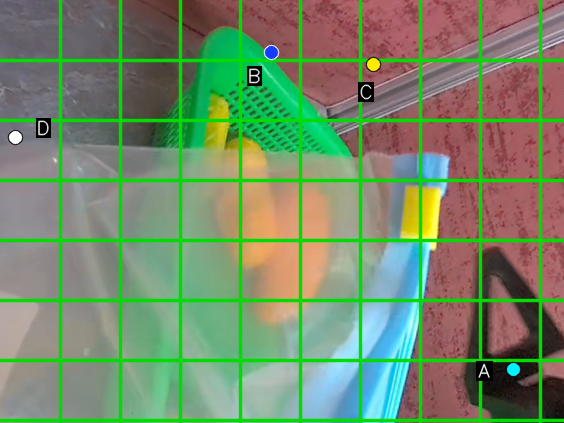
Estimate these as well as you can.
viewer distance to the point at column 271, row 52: 669 millimetres.
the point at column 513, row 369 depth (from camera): 310 millimetres.
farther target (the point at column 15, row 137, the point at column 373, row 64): The point at column 373, row 64.
